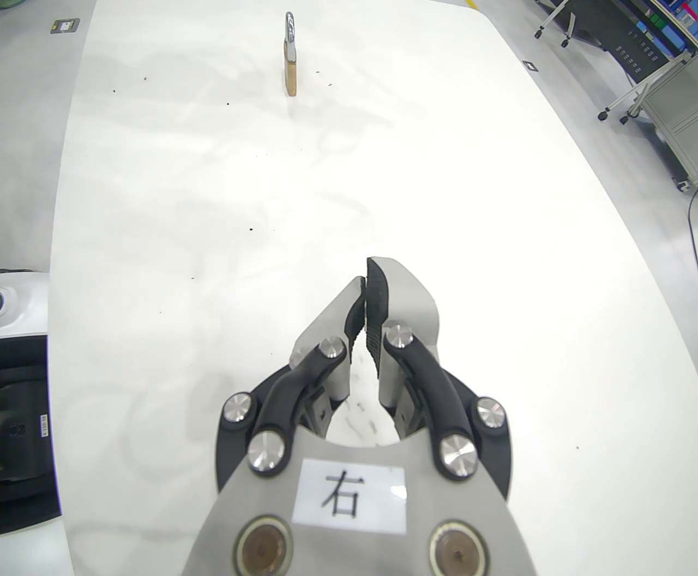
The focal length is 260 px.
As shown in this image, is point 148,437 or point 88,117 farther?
point 88,117

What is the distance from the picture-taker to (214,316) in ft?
0.61

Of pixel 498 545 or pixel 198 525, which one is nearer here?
pixel 498 545

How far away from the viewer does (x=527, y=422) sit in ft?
0.66

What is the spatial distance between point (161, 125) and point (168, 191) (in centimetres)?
8.2

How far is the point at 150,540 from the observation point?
136mm

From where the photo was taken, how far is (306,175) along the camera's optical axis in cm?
24.4

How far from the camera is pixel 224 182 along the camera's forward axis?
22.7 cm

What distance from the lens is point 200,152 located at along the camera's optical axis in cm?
23.5

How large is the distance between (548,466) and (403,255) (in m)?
0.21

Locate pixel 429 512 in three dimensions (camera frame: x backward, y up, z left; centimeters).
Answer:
(-4.7, -4.5, -1.5)

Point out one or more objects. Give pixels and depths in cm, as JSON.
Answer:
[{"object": "lock", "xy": [290, 64], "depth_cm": 25.6}]

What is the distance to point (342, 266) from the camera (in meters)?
0.22

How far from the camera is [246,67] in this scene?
0.28 meters

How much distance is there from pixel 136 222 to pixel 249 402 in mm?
212

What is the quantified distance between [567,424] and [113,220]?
1.364 ft

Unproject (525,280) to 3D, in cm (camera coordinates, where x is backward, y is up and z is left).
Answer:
(-25.1, -0.5, -17.2)

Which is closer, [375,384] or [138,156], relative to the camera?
[375,384]
